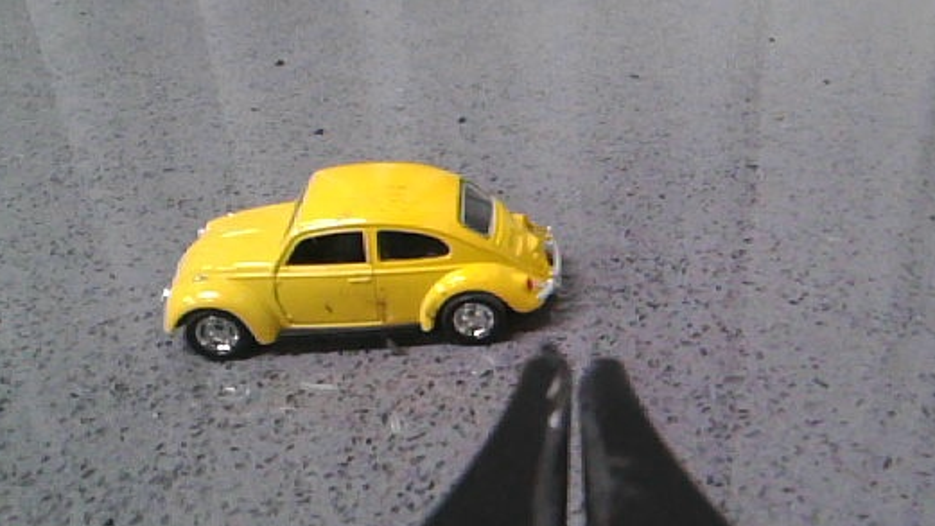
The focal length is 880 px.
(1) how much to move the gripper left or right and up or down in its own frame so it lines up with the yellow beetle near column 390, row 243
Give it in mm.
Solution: 48 mm to the left / 28 mm down
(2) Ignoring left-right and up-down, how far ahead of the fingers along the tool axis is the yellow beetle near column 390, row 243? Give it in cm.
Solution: 12 cm
